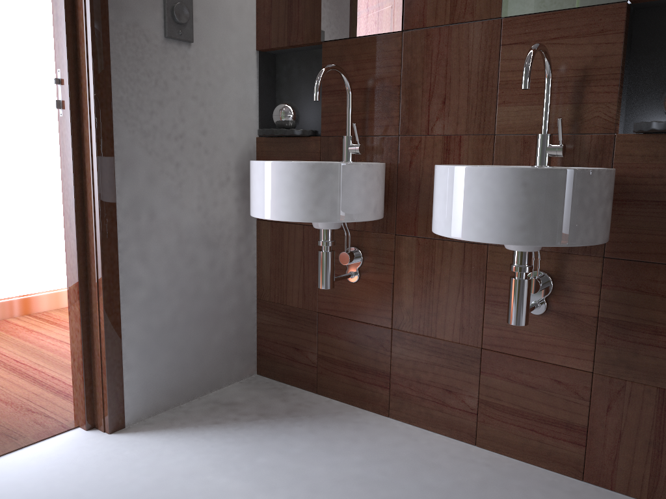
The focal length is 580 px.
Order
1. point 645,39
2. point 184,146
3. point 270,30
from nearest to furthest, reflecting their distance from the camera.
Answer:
point 645,39 → point 184,146 → point 270,30

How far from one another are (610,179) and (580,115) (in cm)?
31

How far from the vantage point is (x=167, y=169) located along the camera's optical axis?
190 cm

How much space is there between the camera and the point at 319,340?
2131mm

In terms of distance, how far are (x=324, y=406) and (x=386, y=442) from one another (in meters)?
0.33

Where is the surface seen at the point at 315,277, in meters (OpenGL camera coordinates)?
(-0.07, -0.10, -2.11)

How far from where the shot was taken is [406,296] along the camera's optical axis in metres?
1.88

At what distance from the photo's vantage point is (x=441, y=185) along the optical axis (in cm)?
136

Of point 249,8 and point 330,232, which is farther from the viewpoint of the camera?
point 249,8

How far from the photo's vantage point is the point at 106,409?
5.97 feet

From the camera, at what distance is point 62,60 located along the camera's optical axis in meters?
1.68

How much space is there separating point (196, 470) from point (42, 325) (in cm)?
173

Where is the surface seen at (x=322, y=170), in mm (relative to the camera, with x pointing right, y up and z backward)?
(-28, 216, -1578)

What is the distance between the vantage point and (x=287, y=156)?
2.12 meters

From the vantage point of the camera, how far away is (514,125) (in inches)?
63.4

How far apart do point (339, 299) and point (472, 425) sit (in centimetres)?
61

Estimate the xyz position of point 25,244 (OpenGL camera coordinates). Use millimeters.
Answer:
(-1661, 26, -3111)

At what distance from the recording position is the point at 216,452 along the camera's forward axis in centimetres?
173

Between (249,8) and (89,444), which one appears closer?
(89,444)

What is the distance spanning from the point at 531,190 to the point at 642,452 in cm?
82

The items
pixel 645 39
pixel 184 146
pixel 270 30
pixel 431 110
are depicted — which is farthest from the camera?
pixel 270 30

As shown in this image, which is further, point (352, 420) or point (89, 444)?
point (352, 420)

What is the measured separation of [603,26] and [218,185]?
4.28 ft
